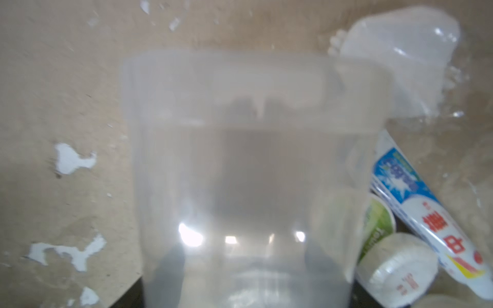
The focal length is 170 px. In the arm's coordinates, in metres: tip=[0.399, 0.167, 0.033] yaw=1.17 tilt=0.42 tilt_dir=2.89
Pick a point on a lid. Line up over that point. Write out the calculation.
Lid: pixel (398, 268)
Spot straight below the gripper: (248, 230)
Offset right in the picture ≈ 0.090 m
Offset up in the picture ≈ -0.013 m
Picture right, in the arm's axes = (cos(yaw), sin(yaw)) = (cos(1.17), sin(1.17)) = (0.390, 0.921)
Picture up, in the arm's axes = (-sin(yaw), cos(yaw)) = (-0.921, 0.390)
Move = offset right × picture right + offset up × picture up = 0.090 × (0.390, 0.921) + (-0.013) × (-0.921, 0.390) = (0.047, 0.078) m
Target = tip + move = (0.399, 0.167) + (0.047, 0.078) = (0.446, 0.245) m
Distance to move = √(0.047² + 0.078²) = 0.091 m
Lined up already (within 0.02 m)? 0.091 ≥ 0.02, so no
